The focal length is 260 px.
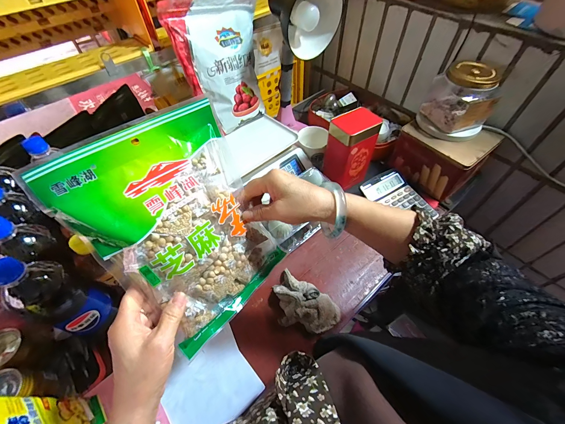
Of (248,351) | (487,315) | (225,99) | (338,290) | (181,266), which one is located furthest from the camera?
(225,99)

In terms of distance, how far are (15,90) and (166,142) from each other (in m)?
0.39

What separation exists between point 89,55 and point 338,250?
63.2 centimetres

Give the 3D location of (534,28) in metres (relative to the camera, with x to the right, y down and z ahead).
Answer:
(0.409, -0.298, 0.419)

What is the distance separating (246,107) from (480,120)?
499 millimetres

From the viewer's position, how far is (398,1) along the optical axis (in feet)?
1.91

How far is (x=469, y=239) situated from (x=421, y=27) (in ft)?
1.72

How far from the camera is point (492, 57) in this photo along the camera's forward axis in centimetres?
49.1

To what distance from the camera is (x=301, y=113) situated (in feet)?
2.73

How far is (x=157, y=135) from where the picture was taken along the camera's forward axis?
0.26m

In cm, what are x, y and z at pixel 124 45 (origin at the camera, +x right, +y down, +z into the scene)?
(-32.8, -34.7, 53.6)

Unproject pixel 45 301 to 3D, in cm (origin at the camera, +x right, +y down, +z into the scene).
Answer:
(-30.3, 11.5, 32.9)

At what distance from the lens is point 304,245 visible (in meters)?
0.57

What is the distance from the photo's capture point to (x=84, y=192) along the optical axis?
229 millimetres

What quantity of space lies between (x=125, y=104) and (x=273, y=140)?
0.43 m

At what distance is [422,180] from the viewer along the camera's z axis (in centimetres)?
61.1

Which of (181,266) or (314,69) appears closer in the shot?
(181,266)

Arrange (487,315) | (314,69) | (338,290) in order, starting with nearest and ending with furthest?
(487,315) < (338,290) < (314,69)

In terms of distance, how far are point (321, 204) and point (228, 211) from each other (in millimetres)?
108

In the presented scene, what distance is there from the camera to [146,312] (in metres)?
0.28

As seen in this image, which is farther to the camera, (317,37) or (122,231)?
(317,37)

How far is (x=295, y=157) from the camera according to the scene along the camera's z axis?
0.63 m

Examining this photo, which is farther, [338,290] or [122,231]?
[338,290]
